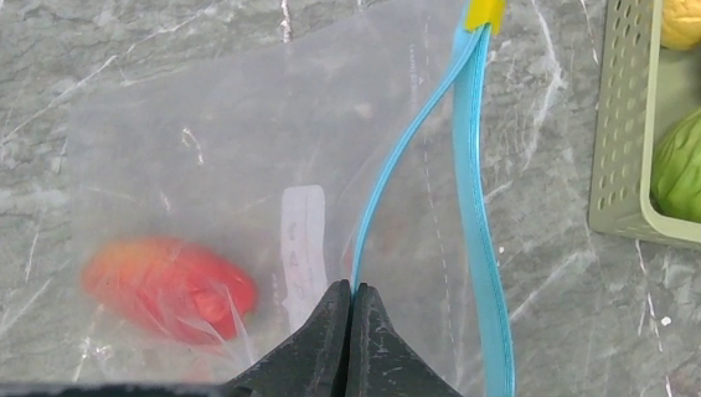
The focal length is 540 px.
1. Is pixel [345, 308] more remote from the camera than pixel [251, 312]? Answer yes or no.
no
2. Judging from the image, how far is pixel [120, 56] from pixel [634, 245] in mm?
382
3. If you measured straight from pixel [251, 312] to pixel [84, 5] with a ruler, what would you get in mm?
241
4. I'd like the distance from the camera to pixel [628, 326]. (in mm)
355
